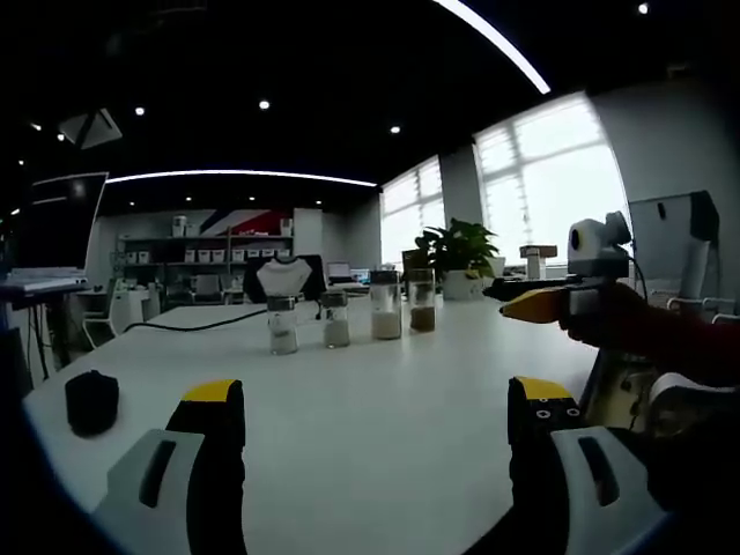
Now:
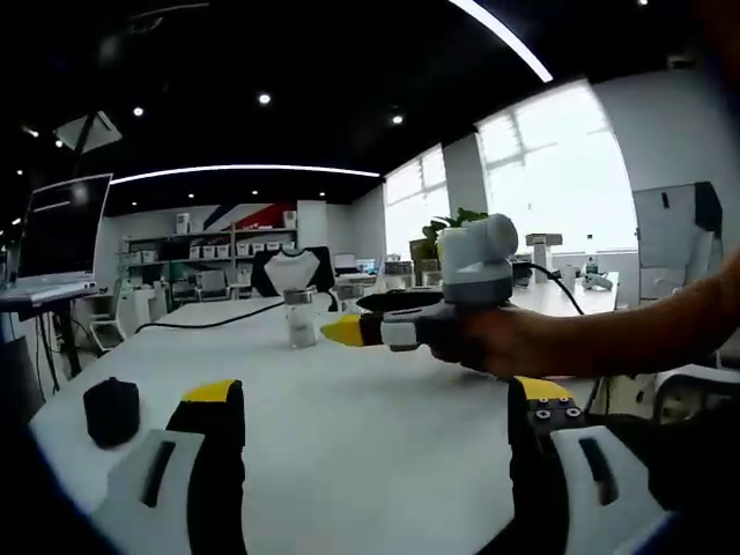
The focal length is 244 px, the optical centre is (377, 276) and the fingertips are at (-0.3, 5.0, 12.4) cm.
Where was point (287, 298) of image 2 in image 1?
[270, 305]
